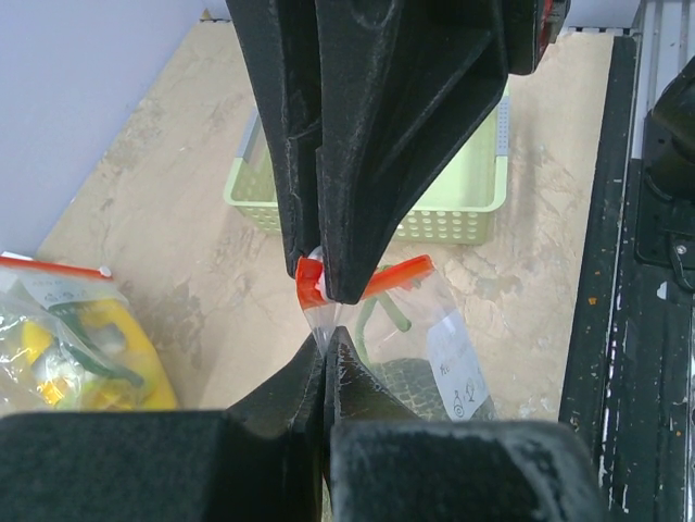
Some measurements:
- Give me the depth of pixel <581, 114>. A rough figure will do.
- 0.51m
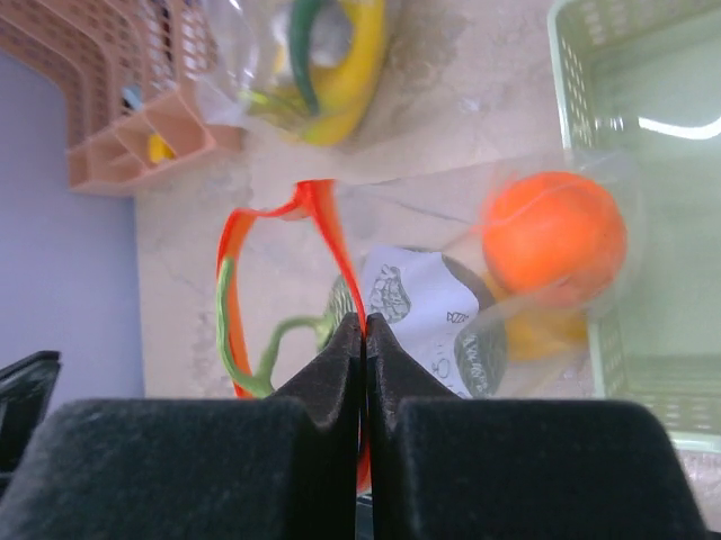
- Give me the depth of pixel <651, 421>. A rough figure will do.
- 0.03m
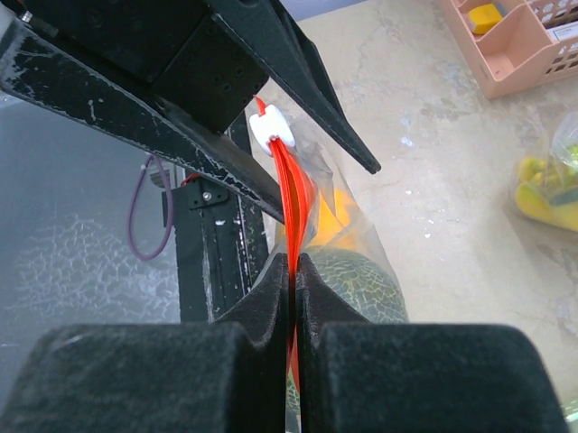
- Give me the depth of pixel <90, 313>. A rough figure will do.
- 0.55m
